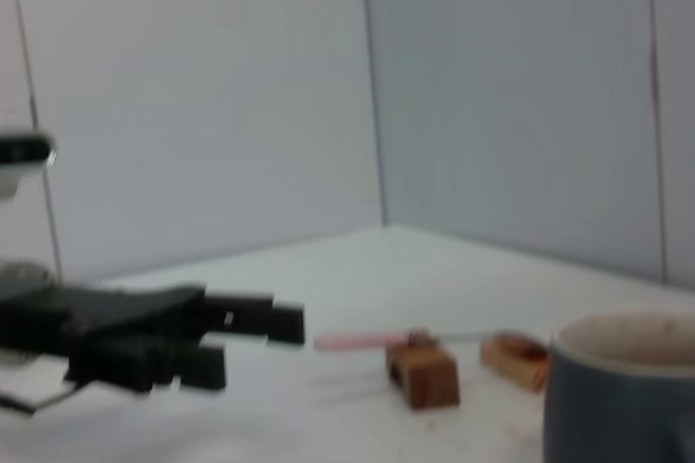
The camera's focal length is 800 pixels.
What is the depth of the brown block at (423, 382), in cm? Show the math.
True size ≈ 3.7 cm
Opposite edges: (419, 345), (426, 408)
Apparent size = √((426 − 419)² + (408 − 345)²) = 63 px
Distance = focal length × true size / apparent size = 800 × 3.7 / 63 = 47.0 cm
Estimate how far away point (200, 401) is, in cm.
51.6
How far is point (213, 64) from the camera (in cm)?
89.6
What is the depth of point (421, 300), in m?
0.689
